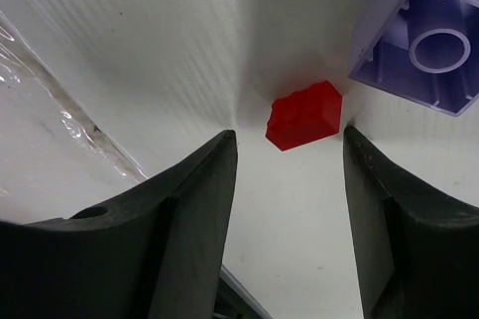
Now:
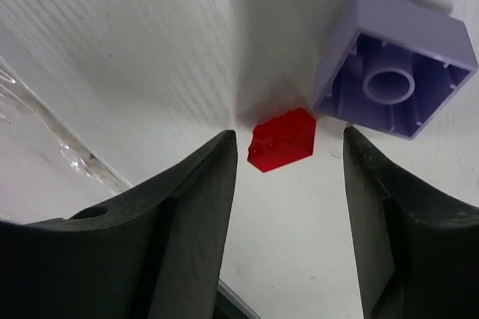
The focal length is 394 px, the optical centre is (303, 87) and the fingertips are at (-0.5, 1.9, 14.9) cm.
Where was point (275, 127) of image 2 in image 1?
[298, 101]
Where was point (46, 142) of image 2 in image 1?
[47, 109]
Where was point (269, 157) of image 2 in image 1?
[289, 133]
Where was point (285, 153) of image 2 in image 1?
[307, 130]
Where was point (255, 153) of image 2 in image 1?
[274, 129]
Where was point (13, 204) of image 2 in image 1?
[11, 177]
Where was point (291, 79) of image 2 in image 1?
[319, 47]
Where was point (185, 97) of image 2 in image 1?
[200, 63]
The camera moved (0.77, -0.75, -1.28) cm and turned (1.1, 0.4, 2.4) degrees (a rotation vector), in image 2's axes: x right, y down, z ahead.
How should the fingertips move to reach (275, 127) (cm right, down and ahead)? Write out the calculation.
Match in image 1: (298, 101)
Lens distortion: small
With the camera's turn undone = (298, 101) rotated by (-1.1, -0.4, -2.4) degrees = (296, 109)
Shift in x = 296 - 275 = 21 px
Pixels from centre = 296 - 303 = -7 px
Depth = (focal length * move right - pixels from centre * move ahead) / shift = (394 * 0.77 - (-7) * (-1.28)) / 21 = (303.38 - 8.96) / 21 = 294.42 / 21 = 14.0 cm
Right of the camera = (x - centre x) * depth / focal length = (275 - 303) * 14.0 / 394 = -1.0 cm
Down from the camera = (y - centre y) * depth / focal length = (127 - 87) * 14.0 / 394 = 1.4 cm
Offset = (right, down, depth) - fingertips = (-1.0, 1.4, 14.0) - (-0.5, 1.9, 14.9) = (-0.5, -0.5, -0.9) cm
Is that point where the fingertips would close? maybe
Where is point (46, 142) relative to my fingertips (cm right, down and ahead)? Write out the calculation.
Match in image 1: (47, 109)
Lens distortion: small
With the camera's turn undone = (47, 109) rotated by (-1.1, -0.4, -2.4) degrees = (44, 128)
Shift in y = 128 - 142 = -14 px
Pixels from centre = 128 - 87 = 41 px
Depth = (focal length * move down - pixels from centre * move ahead) / shift = (394 * (-0.75) - 41 * (-1.28)) / (-14) = (-295.5 - (-52.48)) / (-14) = -243.02 / (-14) = 17.4 cm
Right of the camera ~ -11.5 cm
Down from the camera ~ 2.5 cm
Offset = (right, down, depth) - fingertips = (-11.5, 2.5, 17.4) - (-0.5, 1.9, 14.9) = (-11.0, 0.6, 2.5) cm
Is that point where the fingertips would close? no
